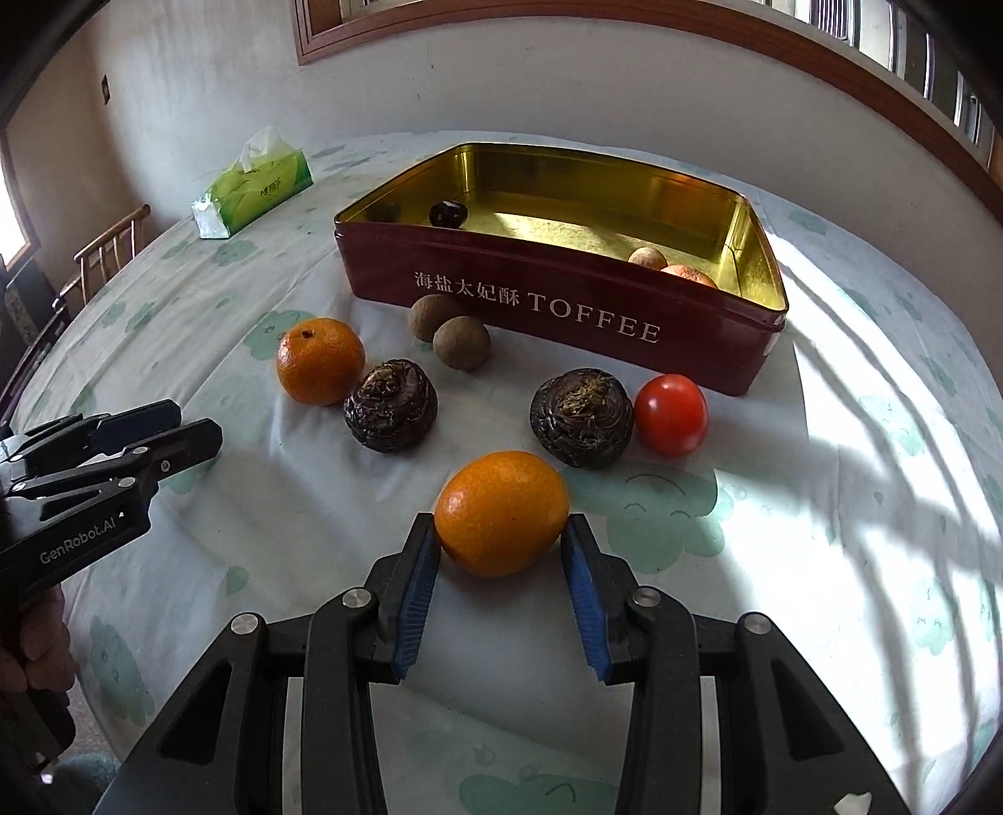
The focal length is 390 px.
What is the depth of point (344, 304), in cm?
20.9
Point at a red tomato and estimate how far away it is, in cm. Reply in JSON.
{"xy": [670, 405], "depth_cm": 12.8}
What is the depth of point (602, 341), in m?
0.171
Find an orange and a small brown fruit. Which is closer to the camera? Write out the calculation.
Orange: at (503, 510), depth ≈ 10.2 cm
Small brown fruit: at (461, 343), depth ≈ 15.9 cm
Comparison: 10.2 < 15.9
Closer to the camera: orange
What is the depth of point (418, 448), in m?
0.149
